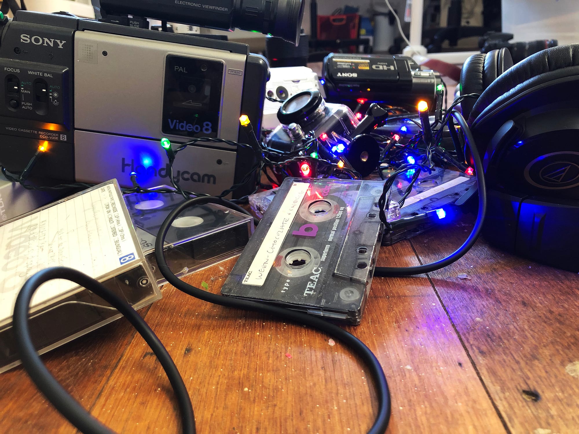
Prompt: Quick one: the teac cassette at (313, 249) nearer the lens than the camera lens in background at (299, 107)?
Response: yes

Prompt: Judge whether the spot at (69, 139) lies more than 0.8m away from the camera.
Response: no

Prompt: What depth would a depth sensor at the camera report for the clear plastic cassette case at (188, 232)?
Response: around 0.308m

